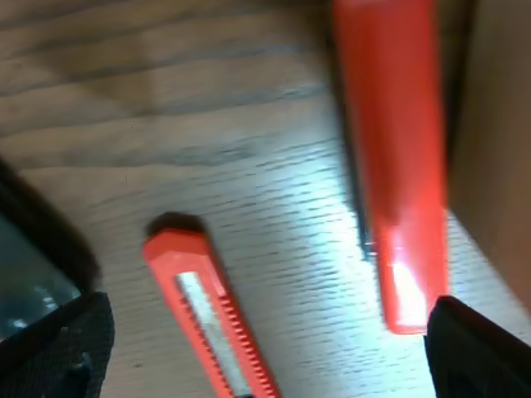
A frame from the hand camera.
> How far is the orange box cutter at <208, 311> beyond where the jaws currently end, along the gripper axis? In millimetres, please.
The orange box cutter at <208, 311>: 53 millimetres.
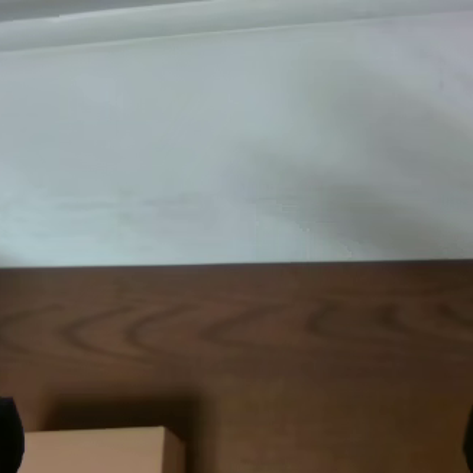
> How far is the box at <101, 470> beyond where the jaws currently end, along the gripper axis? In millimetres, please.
The box at <101, 470>: 248 millimetres.
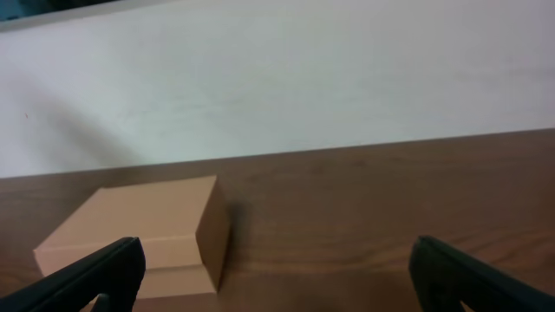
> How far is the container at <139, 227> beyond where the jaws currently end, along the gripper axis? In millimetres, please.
The container at <139, 227>: 197 millimetres.
